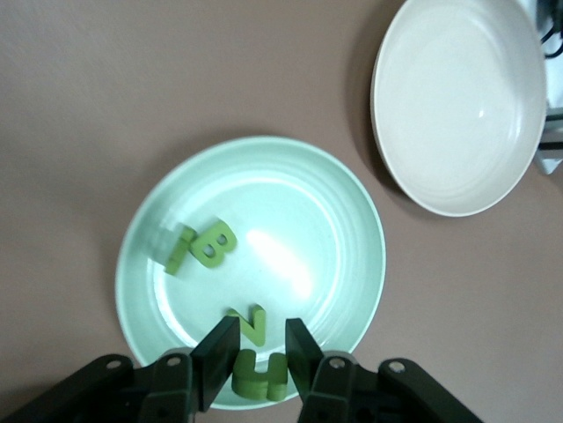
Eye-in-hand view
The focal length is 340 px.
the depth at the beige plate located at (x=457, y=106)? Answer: The depth is 319mm.
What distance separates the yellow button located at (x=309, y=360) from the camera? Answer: I don't see a yellow button.
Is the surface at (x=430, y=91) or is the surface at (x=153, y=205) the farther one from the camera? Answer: Farther: the surface at (x=430, y=91)
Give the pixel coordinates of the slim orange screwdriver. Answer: I can't see the slim orange screwdriver here.
